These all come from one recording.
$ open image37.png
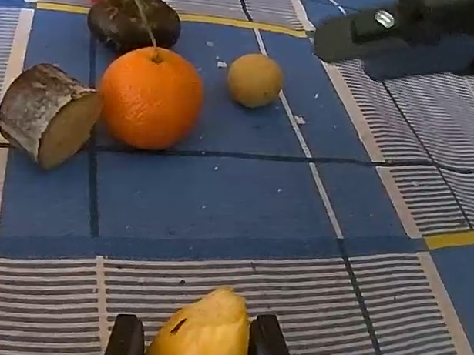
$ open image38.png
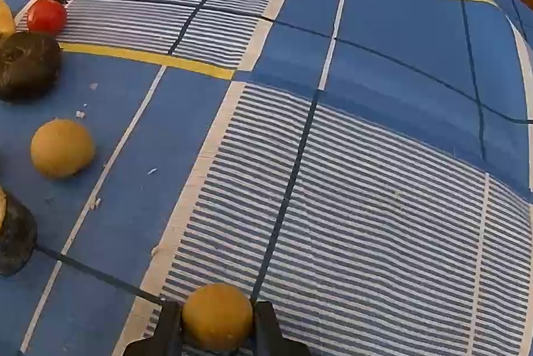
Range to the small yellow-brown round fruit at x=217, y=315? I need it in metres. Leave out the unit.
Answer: 0.108
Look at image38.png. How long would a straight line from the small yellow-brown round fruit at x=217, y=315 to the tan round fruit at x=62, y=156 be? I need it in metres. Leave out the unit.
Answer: 0.087
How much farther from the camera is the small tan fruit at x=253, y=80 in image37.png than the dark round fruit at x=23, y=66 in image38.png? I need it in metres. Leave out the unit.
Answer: 0.061
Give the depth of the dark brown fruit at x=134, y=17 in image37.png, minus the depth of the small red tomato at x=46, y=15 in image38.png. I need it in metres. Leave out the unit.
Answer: 0.043
